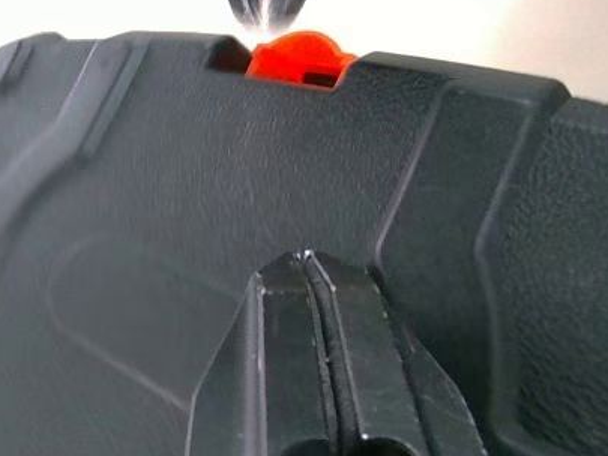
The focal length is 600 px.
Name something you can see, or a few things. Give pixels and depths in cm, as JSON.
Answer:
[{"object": "textured lid", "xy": [78, 255], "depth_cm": 13.3}, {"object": "latch", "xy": [294, 54], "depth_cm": 13.2}]

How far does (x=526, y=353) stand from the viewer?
9.0 centimetres

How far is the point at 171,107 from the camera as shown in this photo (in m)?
0.138

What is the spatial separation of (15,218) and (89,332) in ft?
0.156

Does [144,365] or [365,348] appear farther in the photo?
[144,365]

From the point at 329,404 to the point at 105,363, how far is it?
0.231ft

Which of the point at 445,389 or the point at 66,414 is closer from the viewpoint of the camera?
the point at 445,389

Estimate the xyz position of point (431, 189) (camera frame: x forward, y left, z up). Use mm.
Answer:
(106, -22, 7)

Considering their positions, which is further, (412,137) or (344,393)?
(412,137)

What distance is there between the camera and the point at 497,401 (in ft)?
0.286

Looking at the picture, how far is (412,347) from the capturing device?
0.255ft

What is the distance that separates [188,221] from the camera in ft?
0.403

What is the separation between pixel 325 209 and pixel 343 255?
0.033 ft

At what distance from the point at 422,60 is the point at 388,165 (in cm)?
2.3

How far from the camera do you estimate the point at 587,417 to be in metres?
0.084

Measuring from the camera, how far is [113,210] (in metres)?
0.133

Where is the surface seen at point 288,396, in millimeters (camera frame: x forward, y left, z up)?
(62, 2, -18)

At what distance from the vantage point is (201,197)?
0.124 meters
